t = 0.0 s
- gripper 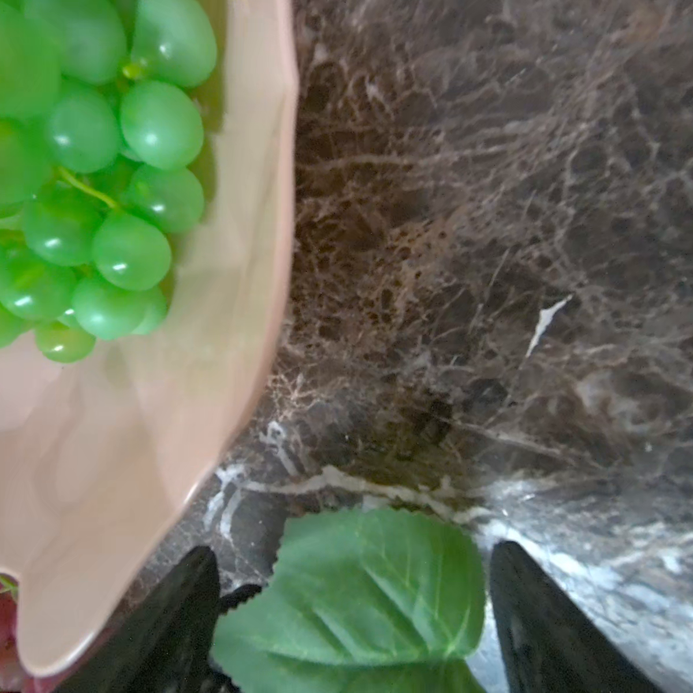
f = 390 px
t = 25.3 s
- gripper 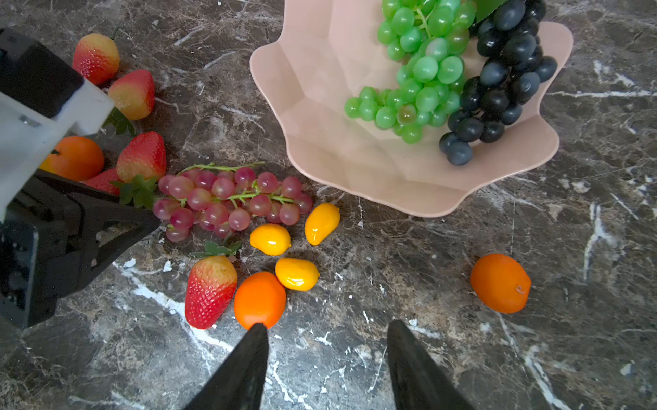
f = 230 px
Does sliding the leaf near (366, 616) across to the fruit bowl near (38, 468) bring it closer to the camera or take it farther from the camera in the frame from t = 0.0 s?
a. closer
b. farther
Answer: b
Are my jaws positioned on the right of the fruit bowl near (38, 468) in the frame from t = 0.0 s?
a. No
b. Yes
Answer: b
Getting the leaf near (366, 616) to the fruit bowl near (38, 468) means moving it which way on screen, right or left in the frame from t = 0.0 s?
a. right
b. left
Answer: b
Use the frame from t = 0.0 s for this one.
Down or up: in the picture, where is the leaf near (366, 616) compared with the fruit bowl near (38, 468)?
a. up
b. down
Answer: b
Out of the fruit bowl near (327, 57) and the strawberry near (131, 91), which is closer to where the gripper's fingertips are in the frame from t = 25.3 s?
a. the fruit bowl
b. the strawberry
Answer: a
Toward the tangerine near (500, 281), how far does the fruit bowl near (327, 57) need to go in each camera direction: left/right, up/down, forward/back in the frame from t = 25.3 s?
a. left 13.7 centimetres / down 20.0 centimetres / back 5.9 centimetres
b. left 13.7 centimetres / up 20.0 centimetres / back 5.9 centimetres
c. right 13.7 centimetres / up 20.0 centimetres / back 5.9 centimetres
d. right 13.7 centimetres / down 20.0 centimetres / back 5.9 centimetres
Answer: d
